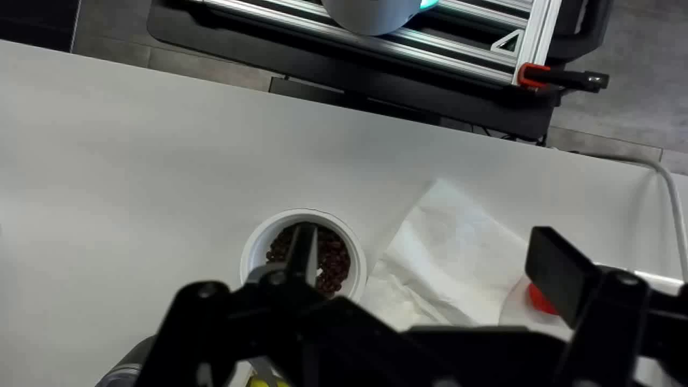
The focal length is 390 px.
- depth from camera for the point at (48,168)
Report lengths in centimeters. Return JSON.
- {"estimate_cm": 51.9}
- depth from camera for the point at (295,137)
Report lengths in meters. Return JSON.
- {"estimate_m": 0.519}
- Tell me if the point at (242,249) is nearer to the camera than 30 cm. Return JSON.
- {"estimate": false}
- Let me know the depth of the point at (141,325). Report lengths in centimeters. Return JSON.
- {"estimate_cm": 51.7}
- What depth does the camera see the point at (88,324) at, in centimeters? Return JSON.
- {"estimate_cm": 51.7}
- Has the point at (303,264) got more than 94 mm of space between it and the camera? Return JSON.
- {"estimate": true}
